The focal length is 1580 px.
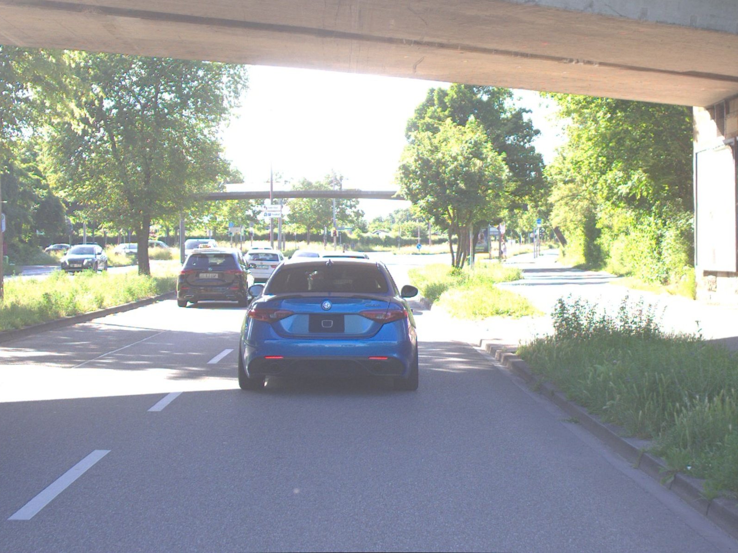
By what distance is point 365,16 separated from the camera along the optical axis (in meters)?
21.2

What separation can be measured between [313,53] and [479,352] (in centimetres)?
565

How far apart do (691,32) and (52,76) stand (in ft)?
49.2

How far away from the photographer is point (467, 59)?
26.3 m

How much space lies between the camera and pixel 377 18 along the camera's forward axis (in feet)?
70.3

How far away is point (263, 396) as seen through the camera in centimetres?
1625

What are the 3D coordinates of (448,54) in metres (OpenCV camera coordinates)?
(1.28, -3.57, 25.48)

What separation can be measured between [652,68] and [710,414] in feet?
60.4

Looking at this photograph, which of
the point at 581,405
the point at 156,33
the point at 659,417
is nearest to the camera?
the point at 659,417

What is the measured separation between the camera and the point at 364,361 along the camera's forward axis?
15.3 metres

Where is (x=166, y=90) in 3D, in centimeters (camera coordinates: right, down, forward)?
(-674, -617, 5267)

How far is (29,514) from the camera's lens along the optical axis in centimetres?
899

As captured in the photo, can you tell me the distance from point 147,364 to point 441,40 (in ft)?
23.2

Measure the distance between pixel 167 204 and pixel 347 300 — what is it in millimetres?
39581

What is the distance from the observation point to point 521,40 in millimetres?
24047

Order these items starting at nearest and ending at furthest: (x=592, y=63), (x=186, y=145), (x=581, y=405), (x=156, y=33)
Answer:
(x=581, y=405) < (x=156, y=33) < (x=592, y=63) < (x=186, y=145)

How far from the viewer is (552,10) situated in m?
20.7

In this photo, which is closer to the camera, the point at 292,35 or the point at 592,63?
the point at 292,35

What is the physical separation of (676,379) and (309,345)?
14.5 ft

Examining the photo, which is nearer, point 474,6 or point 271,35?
point 474,6

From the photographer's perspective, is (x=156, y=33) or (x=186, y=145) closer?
(x=156, y=33)

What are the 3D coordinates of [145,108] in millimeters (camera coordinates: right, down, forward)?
(-7292, -5476, 51685)

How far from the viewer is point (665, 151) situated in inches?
1600
